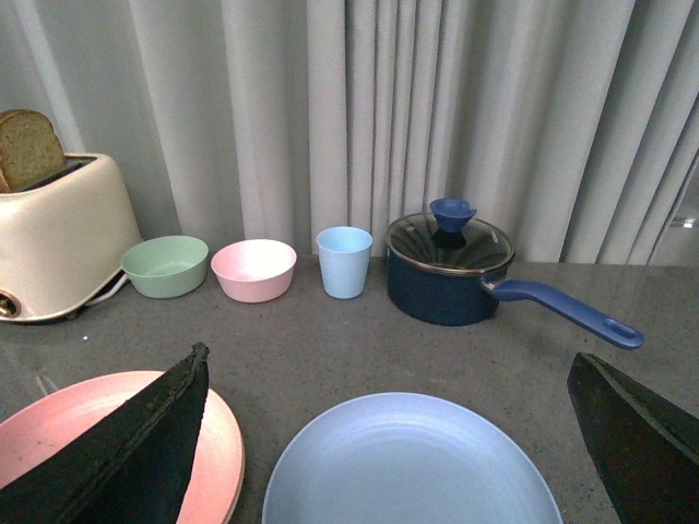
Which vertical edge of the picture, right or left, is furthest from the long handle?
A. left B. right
A
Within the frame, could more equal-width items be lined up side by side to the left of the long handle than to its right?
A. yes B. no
A
